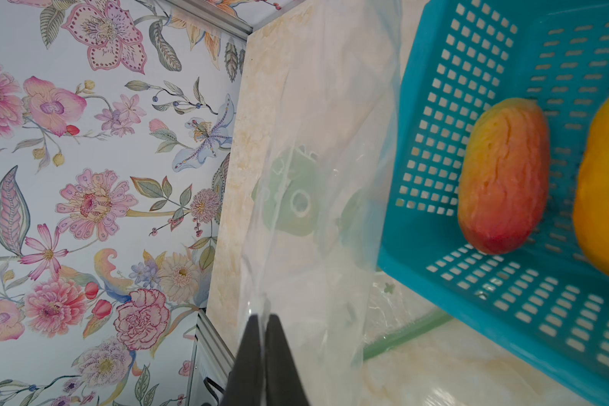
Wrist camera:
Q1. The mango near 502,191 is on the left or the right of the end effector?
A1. right

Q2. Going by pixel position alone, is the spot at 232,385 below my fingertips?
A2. yes

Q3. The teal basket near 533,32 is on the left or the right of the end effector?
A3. right

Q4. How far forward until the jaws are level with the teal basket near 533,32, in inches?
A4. 7.6

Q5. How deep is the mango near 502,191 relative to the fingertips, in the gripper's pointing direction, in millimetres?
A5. 105

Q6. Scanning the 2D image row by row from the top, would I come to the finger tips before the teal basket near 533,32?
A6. no

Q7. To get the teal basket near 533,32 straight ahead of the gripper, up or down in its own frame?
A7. up

